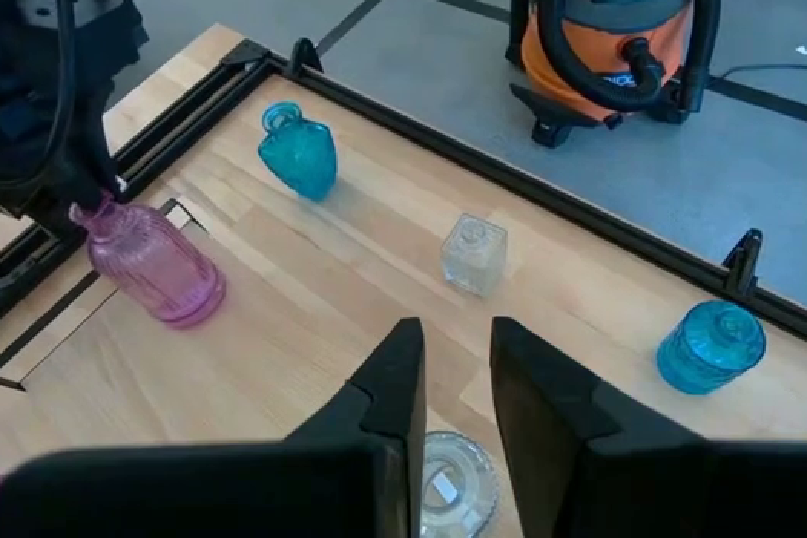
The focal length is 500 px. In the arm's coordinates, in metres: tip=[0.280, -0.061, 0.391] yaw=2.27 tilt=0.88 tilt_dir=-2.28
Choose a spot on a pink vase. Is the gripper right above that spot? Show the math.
Pink vase: at (144, 256)
Going straight down, the gripper lands at: (502, 492)
Error right in the picture ≈ -0.232 m
Error up in the picture ≈ 0.138 m
Picture right, in the arm's axes = (cos(yaw), sin(yaw)) = (cos(2.27), sin(2.27)) = (-0.644, 0.765)
Picture up, in the arm's axes = (-sin(yaw), cos(yaw)) = (-0.765, -0.644)
Move = error right · picture right + error up · picture up = -0.232 · (-0.644, 0.765) + 0.138 · (-0.765, -0.644) = (0.044, -0.266) m
Target = tip + move = (0.280, -0.061) + (0.044, -0.266) = (0.324, -0.327) m
Distance to move = √(0.044² + (-0.266)²) = 0.270 m
Lined up (within 0.02 m)? 0.270 ≥ 0.02, so no
